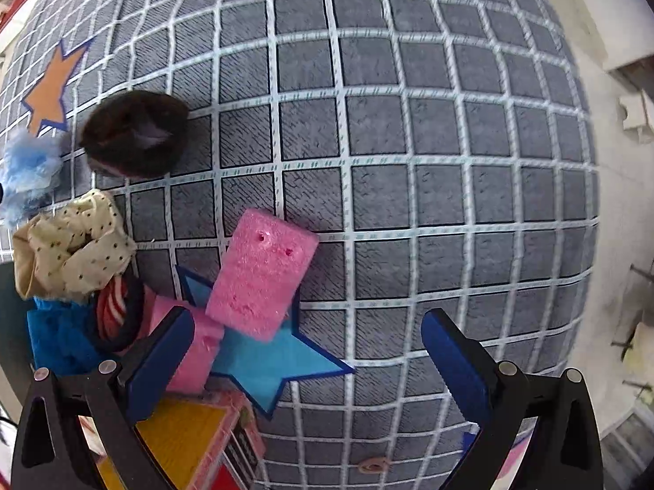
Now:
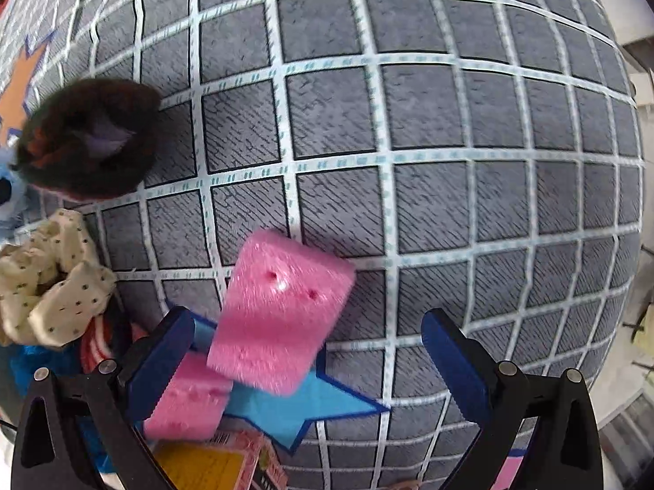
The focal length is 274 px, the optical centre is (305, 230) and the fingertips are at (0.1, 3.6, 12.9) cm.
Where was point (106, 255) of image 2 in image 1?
[130, 228]
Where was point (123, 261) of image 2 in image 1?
[144, 233]
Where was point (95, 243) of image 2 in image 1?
[122, 217]
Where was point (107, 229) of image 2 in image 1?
[133, 208]
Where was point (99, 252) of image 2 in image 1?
[124, 225]
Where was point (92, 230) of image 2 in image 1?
[120, 208]
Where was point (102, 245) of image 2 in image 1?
[127, 220]
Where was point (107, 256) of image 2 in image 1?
[131, 229]
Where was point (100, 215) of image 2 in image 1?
[129, 196]
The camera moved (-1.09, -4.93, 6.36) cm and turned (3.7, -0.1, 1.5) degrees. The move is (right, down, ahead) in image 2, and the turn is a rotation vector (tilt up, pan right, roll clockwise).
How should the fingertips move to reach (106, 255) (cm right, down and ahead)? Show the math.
Match in image 1: (130, 228)
Lens distortion: too large to triangulate
Estimated depth ≈ 13.9 cm
Right of the camera ≈ -12.6 cm
Down from the camera ≈ 1.6 cm
From the fingertips = (right, down, depth) - fingertips = (-12.6, 1.6, 13.9) - (0.1, 3.6, 12.9) = (-12.7, -2.0, 1.0) cm
If I closed now, would that point be between the fingertips? no
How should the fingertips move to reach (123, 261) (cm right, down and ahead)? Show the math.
Match in image 1: (144, 233)
Lens distortion: too large to triangulate
Estimated depth ≈ 13.5 cm
Right of the camera ≈ -10.8 cm
Down from the camera ≈ 1.9 cm
From the fingertips = (right, down, depth) - fingertips = (-10.8, 1.9, 13.5) - (0.1, 3.6, 12.9) = (-10.9, -1.7, 0.6) cm
If I closed now, would that point be between the fingertips? no
